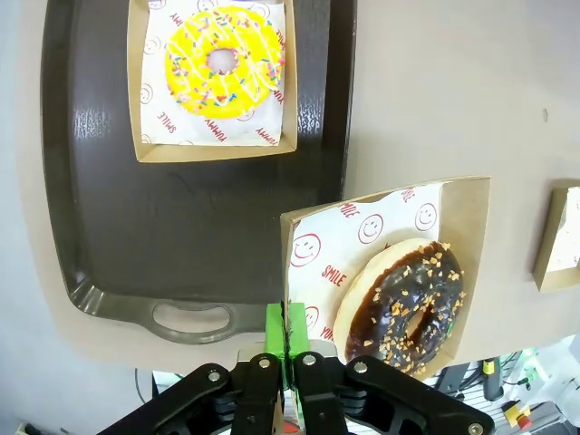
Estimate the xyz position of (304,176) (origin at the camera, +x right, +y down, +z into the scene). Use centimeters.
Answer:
(1.4, -4.1, 29.4)

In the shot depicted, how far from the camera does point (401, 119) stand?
28.3 cm

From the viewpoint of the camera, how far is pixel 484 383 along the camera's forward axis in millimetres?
615

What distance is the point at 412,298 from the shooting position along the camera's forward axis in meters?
0.158

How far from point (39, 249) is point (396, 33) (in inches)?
17.61

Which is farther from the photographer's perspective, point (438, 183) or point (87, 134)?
point (87, 134)

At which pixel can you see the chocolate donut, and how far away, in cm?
[404, 305], 15.7 cm

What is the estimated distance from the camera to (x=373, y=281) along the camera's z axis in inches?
6.05

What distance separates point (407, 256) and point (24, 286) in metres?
0.453

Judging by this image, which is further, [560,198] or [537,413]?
[537,413]

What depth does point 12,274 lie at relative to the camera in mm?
322

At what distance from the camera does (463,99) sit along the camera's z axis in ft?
0.910

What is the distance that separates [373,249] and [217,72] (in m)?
0.171

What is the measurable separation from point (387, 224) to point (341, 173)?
0.113 meters

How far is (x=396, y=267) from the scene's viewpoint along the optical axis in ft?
0.509

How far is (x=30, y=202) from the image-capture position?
0.288 metres

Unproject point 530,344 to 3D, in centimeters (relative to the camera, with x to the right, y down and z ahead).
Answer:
(39.3, 20.0, 40.5)

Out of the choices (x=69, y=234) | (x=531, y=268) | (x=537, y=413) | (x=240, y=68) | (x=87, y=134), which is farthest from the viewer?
(x=537, y=413)

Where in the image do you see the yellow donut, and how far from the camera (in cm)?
(225,62), 22.3 cm
